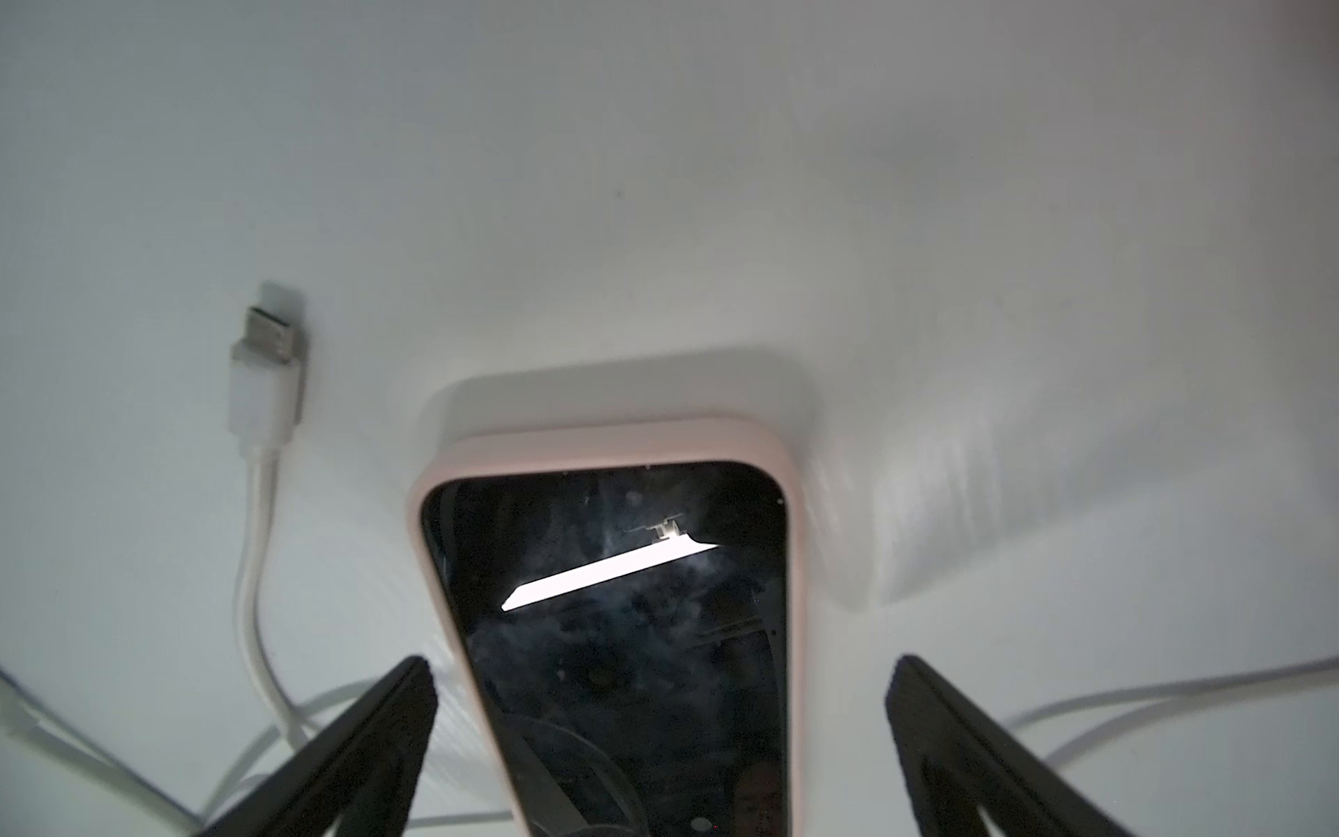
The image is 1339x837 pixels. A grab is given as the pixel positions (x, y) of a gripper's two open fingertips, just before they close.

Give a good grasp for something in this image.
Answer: [[190, 364], [360, 429]]

